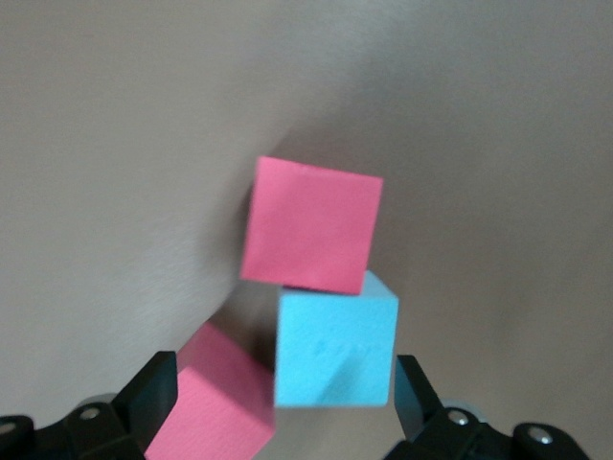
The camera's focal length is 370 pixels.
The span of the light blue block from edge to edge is 0.058m.
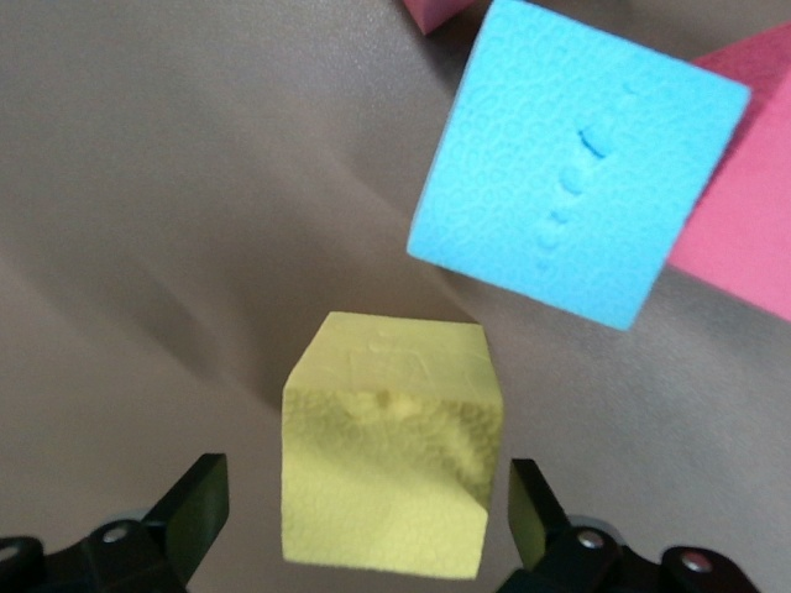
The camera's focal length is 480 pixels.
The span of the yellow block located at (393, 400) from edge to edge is 0.058m.
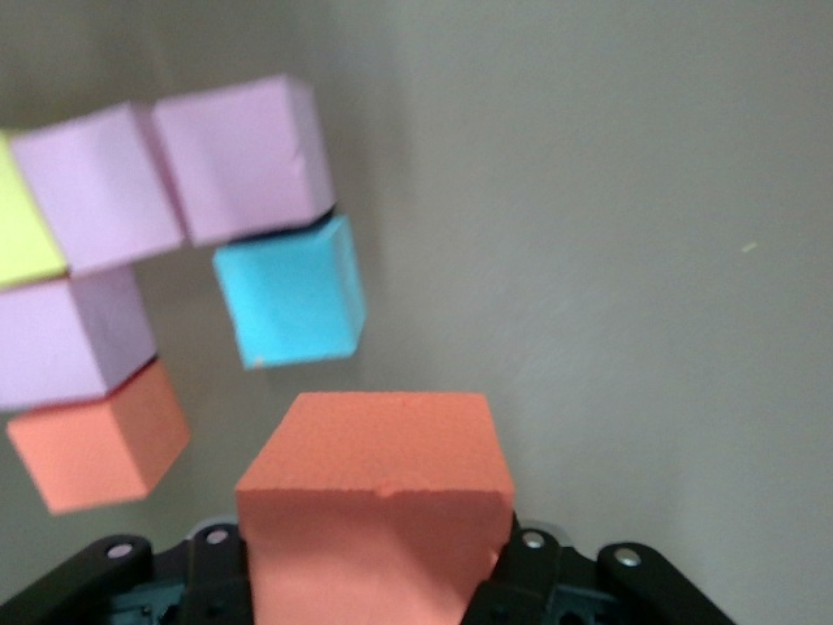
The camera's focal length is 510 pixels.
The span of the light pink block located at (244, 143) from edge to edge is 0.078m.
